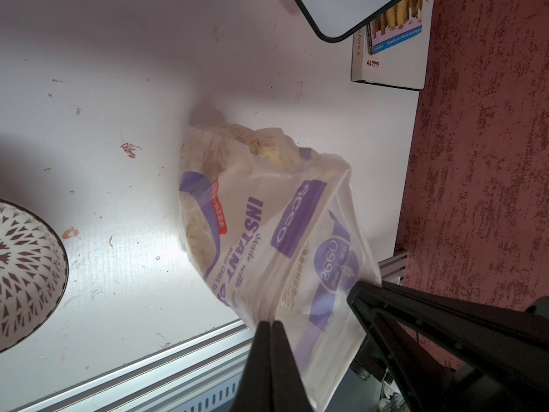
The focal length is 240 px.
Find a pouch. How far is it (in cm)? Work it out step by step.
Position in the image: (264, 224)
Edge pixels: (219, 301), (350, 186)
Size in the image = sqrt((350 - 219)^2 + (301 - 186)^2) = 174 px
Real size: about 9.4 cm
Distance from the camera = focal length * real size / size in the image = 240 * 9.4 / 174 = 13.0 cm
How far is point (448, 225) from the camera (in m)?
0.572
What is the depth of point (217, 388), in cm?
36.7
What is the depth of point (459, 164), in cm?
54.6
